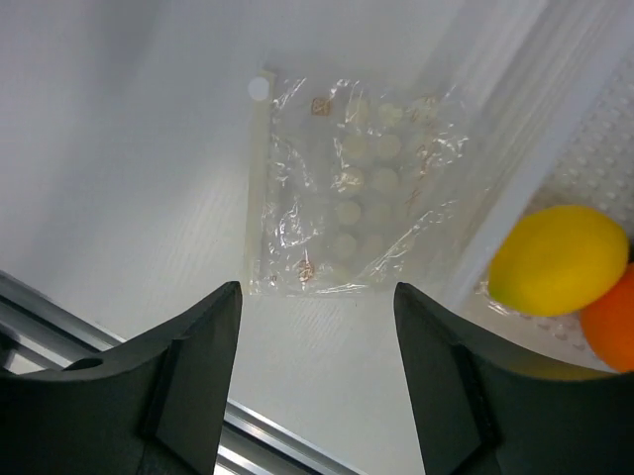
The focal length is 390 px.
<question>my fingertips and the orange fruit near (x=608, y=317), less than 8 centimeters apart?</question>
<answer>no</answer>
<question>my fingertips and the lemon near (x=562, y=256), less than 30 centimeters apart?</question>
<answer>yes</answer>
